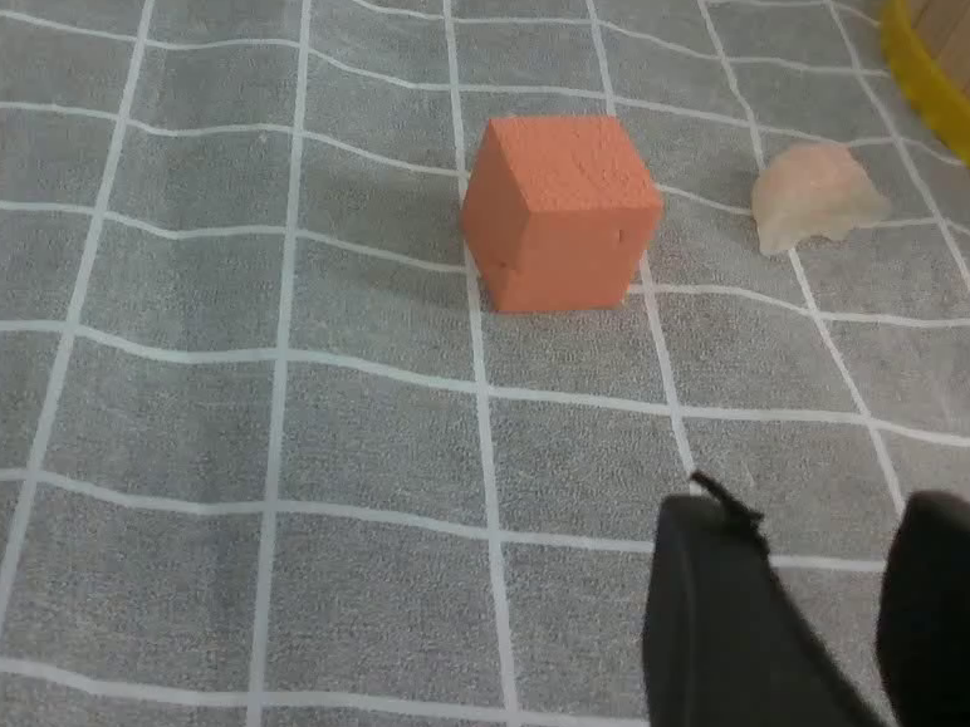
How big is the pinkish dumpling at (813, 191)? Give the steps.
True size ≈ 3.4 cm
Edge pixels: (750, 208), (869, 178)
Size in the image = √((869 - 750)² + (208 - 178)²) = 123 px
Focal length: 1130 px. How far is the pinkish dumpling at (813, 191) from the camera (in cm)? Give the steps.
Depth = focal length · true size / size in the image = 1130 · 3.4 / 123 = 31.2 cm
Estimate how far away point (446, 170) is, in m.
0.32
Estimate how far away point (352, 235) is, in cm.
29.1
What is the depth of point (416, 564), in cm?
23.0
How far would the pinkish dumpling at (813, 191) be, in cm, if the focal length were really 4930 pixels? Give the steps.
Depth = focal length · true size / size in the image = 4930 · 3.4 / 123 = 136.3 cm
